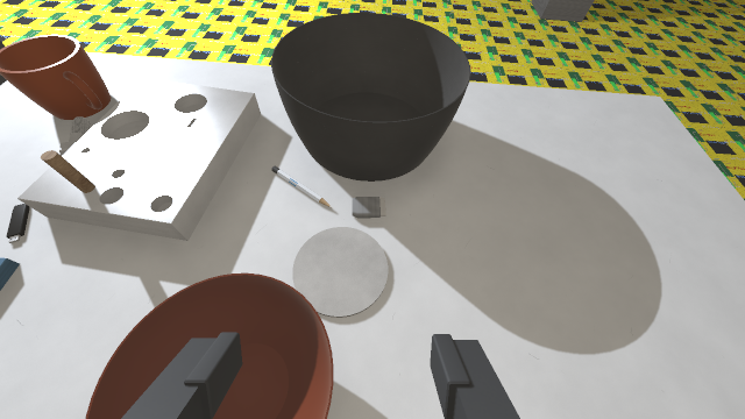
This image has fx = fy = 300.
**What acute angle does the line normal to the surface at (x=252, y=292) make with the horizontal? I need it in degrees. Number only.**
26

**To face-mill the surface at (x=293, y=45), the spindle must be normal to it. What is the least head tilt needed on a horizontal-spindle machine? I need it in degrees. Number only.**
4

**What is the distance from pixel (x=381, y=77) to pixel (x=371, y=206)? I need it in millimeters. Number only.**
236

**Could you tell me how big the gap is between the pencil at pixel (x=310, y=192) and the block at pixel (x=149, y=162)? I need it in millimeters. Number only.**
54

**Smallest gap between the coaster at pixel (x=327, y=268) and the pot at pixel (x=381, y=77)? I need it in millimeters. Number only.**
68

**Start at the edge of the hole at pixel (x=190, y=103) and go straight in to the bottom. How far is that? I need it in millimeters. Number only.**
16

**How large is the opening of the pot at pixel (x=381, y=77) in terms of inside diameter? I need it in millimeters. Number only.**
222

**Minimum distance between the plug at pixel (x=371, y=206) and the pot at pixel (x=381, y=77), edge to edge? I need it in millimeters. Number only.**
26

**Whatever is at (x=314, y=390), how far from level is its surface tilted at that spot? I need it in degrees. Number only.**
54

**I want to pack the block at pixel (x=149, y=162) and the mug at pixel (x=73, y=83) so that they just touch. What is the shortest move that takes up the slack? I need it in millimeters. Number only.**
27

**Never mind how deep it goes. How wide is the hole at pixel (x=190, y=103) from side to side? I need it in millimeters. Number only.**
40

